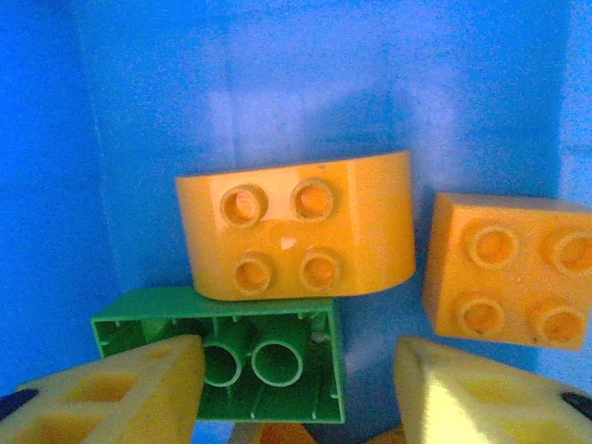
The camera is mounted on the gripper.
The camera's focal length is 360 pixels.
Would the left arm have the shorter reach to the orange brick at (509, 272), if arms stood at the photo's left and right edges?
No.
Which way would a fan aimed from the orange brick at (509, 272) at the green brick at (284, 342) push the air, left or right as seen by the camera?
Left.
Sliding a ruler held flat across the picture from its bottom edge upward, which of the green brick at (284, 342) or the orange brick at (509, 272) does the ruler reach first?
The green brick.
